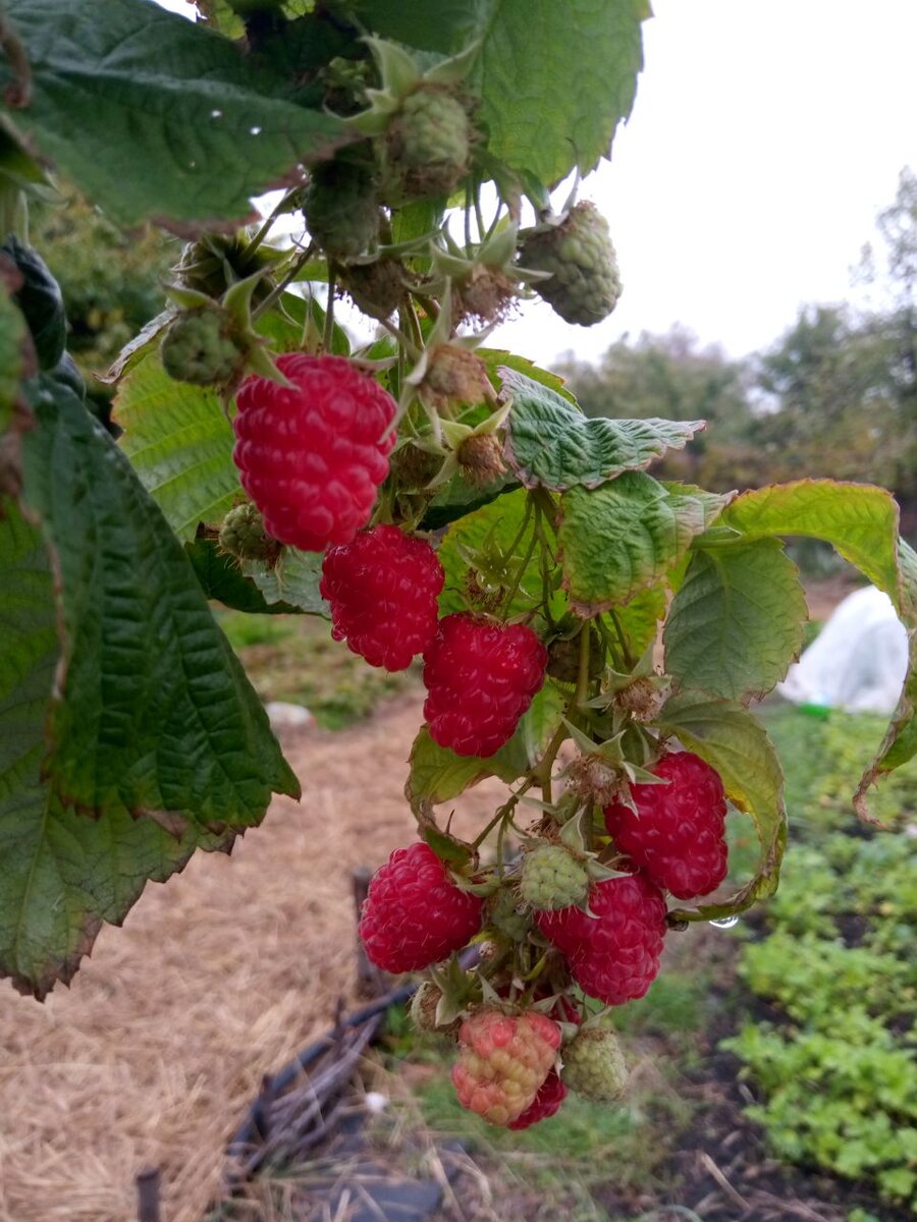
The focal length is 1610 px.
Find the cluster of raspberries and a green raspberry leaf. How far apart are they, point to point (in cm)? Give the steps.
Cluster of raspberries: at (473, 715), depth ≈ 22.0 cm
Green raspberry leaf: at (137, 647), depth ≈ 19.1 cm
Difference across the image ≈ 4.1 cm
Depth difference = 22.0 - 19.1 = 2.9 cm
Straight-line distance = √(difference across the image² + depth difference²) = √(4.1² + 2.9²) = 5.0 cm
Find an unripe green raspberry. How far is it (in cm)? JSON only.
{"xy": [576, 265], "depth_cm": 20.6}
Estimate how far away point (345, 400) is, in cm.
19.3
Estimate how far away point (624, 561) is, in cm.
20.6
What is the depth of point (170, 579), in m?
0.20
